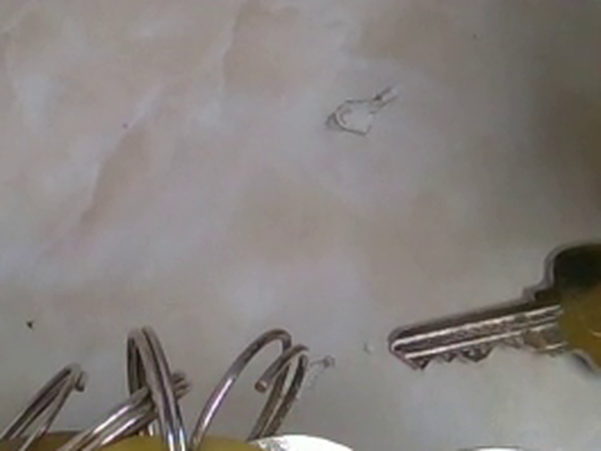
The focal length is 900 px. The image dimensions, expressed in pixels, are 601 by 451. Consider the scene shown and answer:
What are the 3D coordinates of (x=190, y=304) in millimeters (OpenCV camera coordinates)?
(-19, 13, 153)

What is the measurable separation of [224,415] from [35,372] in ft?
0.103

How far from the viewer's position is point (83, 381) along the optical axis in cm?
14.3

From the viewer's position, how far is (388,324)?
162 mm

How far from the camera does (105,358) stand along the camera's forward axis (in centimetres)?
14.6

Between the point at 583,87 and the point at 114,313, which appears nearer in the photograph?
the point at 114,313

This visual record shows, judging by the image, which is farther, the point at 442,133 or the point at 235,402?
the point at 442,133

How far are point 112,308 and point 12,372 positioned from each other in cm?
1.9

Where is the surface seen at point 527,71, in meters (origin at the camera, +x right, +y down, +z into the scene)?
(0.045, -0.031, 0.187)

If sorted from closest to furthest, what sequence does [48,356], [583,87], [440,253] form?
[48,356] → [440,253] → [583,87]

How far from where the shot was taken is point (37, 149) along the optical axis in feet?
0.503

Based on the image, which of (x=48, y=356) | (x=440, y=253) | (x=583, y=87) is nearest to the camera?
(x=48, y=356)

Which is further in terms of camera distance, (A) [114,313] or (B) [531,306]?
(B) [531,306]

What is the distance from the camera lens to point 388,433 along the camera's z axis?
0.510 ft

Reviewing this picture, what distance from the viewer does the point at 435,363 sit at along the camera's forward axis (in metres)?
0.162

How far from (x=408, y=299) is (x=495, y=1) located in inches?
2.73

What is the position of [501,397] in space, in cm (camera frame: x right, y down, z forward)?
(3.4, 2.9, 16.3)

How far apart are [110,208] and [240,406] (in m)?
0.040

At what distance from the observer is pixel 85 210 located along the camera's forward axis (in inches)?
6.00

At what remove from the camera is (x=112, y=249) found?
15.2 cm

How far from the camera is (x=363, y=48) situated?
0.179 metres

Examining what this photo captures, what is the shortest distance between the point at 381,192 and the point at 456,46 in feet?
0.123

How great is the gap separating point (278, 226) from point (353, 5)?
5.1cm
